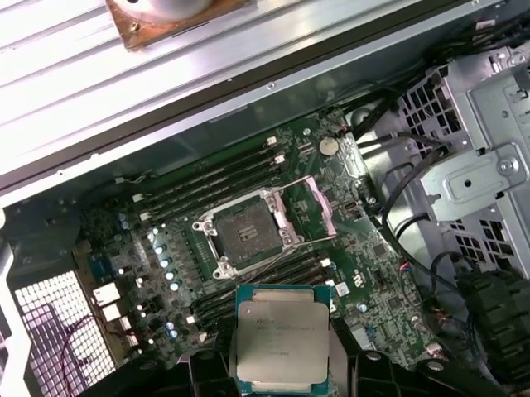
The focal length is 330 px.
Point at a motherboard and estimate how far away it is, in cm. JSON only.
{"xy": [273, 210], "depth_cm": 34.3}
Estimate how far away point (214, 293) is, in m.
0.342
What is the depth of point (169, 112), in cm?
19.7
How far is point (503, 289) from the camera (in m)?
0.274
